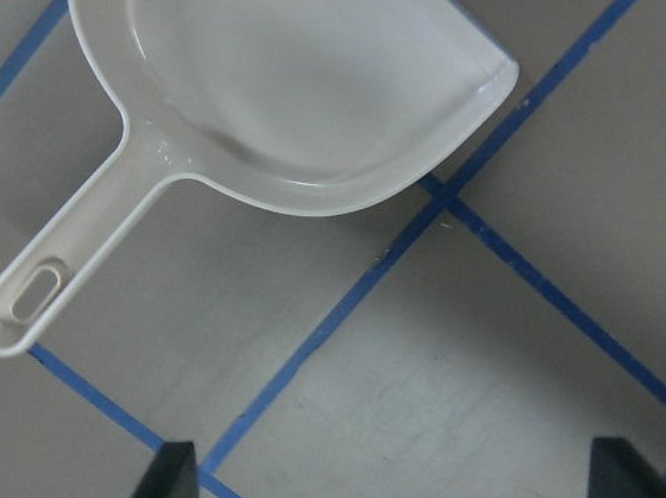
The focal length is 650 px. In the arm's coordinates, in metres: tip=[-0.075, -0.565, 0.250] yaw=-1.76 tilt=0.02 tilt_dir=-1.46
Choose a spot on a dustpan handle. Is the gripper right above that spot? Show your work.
Dustpan handle: pixel (16, 310)
Where the gripper would land: (367, 272)
Error right in the picture ≈ -0.173 m
Error up in the picture ≈ -0.001 m
Picture right, in the arm's axes = (cos(yaw), sin(yaw)) = (cos(-1.76), sin(-1.76)) = (-0.188, -0.982)
Picture up, in the arm's axes = (-sin(yaw), cos(yaw)) = (0.982, -0.188)
Move = error right · picture right + error up · picture up = -0.173 · (-0.188, -0.982) + (-0.001) · (0.982, -0.188) = (0.032, 0.170) m
New position = tip + move = (-0.075, -0.565) + (0.032, 0.170) = (-0.043, -0.395) m
Length of the move = √(0.032² + 0.170²) = 0.173 m
Lined up (within 0.02 m)? 0.173 ≥ 0.02, so no
